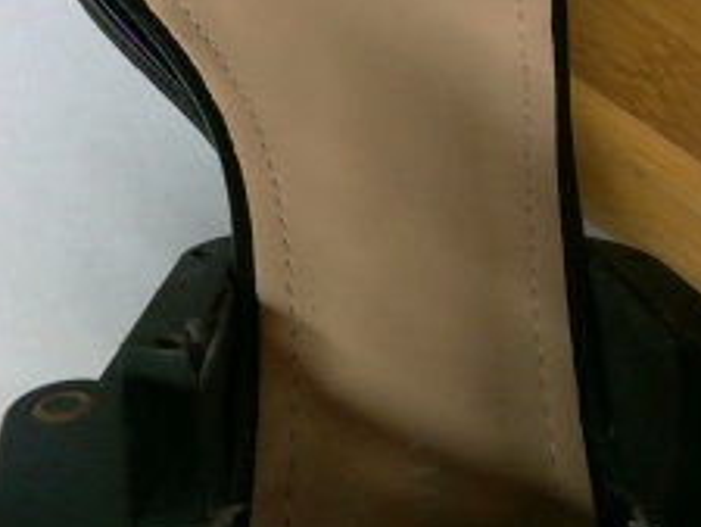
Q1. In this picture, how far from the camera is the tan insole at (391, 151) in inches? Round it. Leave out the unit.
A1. 3

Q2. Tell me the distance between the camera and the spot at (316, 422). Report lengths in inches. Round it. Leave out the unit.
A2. 3

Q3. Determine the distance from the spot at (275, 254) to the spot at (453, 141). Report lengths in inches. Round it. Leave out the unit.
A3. 1

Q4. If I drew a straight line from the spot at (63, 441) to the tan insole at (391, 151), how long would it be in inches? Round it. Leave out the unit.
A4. 2

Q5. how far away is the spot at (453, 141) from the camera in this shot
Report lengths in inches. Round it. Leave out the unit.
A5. 3

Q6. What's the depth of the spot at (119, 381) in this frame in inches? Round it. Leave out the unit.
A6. 3

